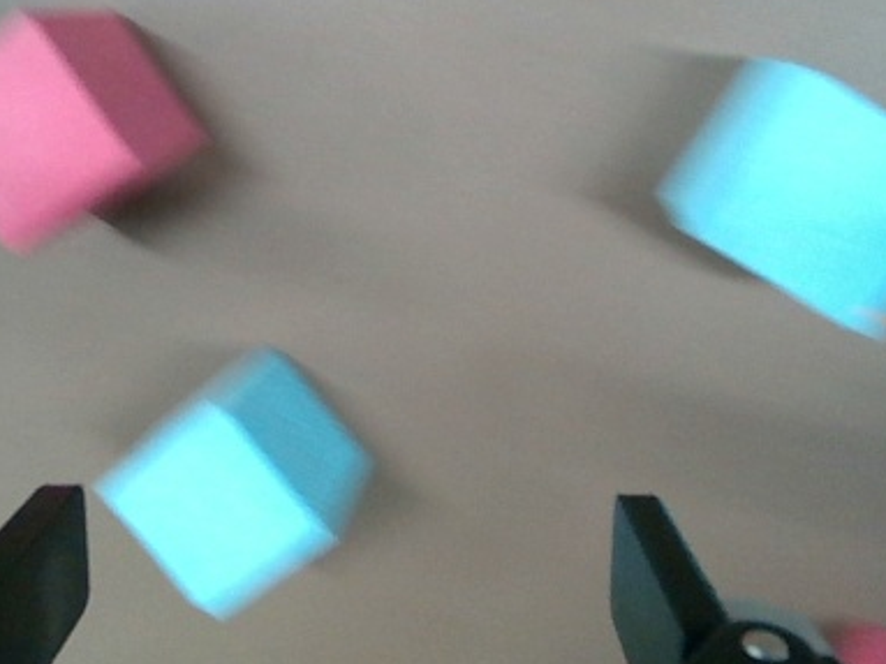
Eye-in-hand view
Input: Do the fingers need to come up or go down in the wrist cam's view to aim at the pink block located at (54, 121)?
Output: Up.
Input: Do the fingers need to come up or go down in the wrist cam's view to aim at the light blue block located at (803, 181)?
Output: Up.
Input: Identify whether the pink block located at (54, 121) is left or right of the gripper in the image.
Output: The answer is left.
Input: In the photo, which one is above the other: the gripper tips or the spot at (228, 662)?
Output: The gripper tips appear above the spot at (228, 662) in the photo.
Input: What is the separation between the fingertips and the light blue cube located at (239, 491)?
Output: The fingertips are 159mm from the light blue cube located at (239, 491).
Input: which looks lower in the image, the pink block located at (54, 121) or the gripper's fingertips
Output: The gripper's fingertips are lower in the image.
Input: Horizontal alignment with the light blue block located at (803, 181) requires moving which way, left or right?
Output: Right!
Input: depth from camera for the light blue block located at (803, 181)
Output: Somewhere near 260mm.
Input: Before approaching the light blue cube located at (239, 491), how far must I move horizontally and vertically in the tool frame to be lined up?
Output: In the tool frame, pointing the fingers straight at the light blue cube located at (239, 491) calls for a shift of 48mm to the left and 51mm down.
